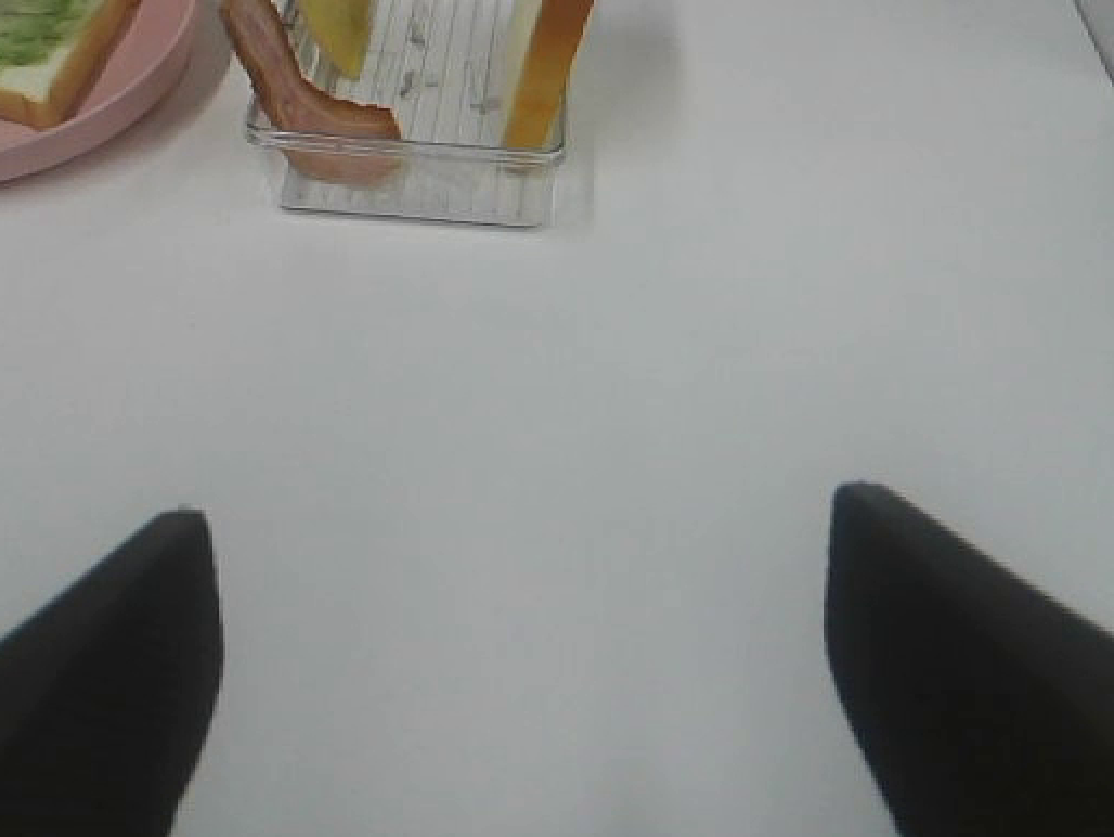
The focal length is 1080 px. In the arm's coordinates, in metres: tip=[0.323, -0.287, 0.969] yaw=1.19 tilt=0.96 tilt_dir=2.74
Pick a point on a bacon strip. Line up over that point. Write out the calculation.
Bacon strip: at (298, 107)
Where the gripper would land: below the picture
Gap right in the picture ≈ -0.074 m
Gap up in the picture ≈ 0.283 m
Picture right, in the arm's axes = (cos(yaw), sin(yaw)) = (cos(1.19), sin(1.19)) = (0.372, 0.928)
Picture up, in the arm's axes = (-sin(yaw), cos(yaw)) = (-0.928, 0.372)
Move = gap right × picture right + gap up × picture up = -0.074 × (0.372, 0.928) + 0.283 × (-0.928, 0.372) = (-0.290, 0.037) m
New position = tip + move = (0.323, -0.287) + (-0.290, 0.037) = (0.033, -0.250) m
Distance to move = √((-0.290)² + 0.037²) = 0.292 m
Lined up already (within 0.02 m)? 0.292 ≥ 0.02, so no
